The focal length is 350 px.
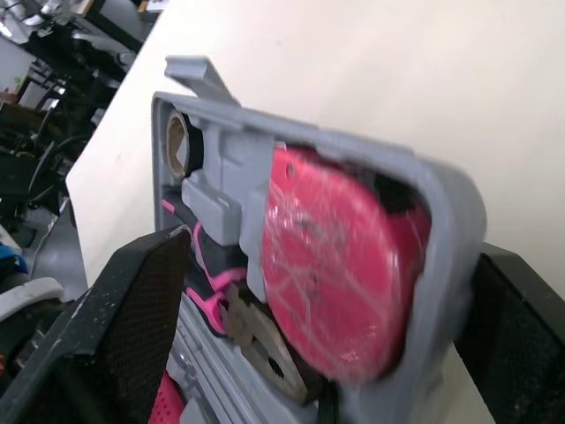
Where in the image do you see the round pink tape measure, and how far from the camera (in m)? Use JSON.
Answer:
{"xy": [336, 266], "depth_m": 0.077}

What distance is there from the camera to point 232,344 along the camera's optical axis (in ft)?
0.528

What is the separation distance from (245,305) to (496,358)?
91 millimetres

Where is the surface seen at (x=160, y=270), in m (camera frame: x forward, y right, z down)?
(0.078, -0.028, 0.012)

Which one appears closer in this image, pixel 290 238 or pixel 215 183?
pixel 290 238

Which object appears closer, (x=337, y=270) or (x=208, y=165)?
(x=337, y=270)

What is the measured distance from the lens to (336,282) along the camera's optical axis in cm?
7.7

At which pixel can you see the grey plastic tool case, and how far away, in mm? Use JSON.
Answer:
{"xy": [446, 208], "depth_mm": 61}

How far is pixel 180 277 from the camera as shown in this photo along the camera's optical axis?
95mm

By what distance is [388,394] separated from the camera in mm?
80

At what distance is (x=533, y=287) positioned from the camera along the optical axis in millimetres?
65

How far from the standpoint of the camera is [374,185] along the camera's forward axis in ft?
0.235

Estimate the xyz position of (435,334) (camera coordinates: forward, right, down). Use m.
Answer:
(0.067, 0.030, 0.023)

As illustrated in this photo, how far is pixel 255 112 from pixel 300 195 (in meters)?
0.037

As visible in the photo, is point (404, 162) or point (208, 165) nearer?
point (404, 162)

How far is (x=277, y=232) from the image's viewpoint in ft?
0.311

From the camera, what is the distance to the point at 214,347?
0.171 metres
